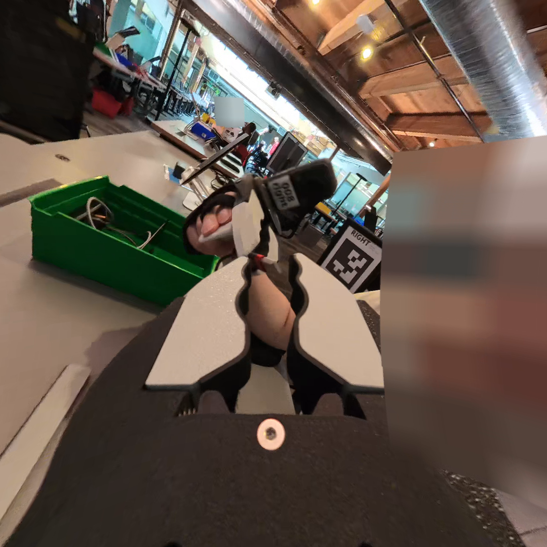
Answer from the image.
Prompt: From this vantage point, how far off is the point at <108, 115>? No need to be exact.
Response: 367 centimeters.

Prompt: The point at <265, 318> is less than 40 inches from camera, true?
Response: Yep.

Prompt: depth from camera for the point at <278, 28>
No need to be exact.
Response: 429 centimeters.

